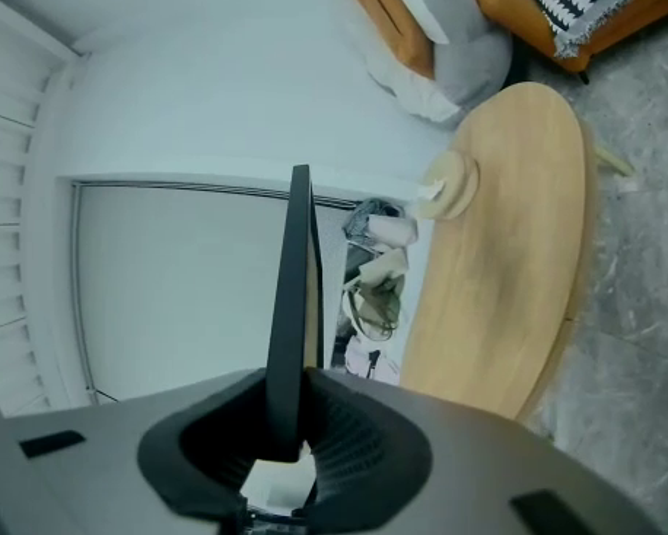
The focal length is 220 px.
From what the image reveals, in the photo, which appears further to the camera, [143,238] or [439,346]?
[143,238]

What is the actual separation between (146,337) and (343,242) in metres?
1.401

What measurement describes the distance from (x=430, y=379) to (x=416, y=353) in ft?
0.410

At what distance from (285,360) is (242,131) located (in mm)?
1046

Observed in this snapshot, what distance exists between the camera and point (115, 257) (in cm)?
98.1

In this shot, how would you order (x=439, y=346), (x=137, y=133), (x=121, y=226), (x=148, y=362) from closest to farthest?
(x=439, y=346) < (x=137, y=133) < (x=121, y=226) < (x=148, y=362)

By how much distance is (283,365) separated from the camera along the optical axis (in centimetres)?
9.6

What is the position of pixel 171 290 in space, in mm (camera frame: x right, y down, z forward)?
(-956, 146, 1078)

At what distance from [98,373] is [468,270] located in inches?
91.57

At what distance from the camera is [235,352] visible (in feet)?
3.886

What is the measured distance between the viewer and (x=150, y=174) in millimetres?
819

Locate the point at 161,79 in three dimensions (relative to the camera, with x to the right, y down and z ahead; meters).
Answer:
(-0.854, -1.015, 0.706)

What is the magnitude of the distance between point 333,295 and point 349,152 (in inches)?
29.94

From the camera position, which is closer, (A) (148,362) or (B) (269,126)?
(B) (269,126)

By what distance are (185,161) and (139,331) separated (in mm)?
1129

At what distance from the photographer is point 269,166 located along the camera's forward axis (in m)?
0.868

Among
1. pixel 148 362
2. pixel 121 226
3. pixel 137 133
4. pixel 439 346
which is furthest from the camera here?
pixel 148 362

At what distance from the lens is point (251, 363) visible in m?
1.209

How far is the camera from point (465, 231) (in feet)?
1.931

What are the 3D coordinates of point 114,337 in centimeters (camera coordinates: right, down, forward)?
(-148.0, 50.7, 101.5)

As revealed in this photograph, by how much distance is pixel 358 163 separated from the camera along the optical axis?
0.920 metres

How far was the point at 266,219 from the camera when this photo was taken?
115.0cm

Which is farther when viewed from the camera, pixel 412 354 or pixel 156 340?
pixel 156 340
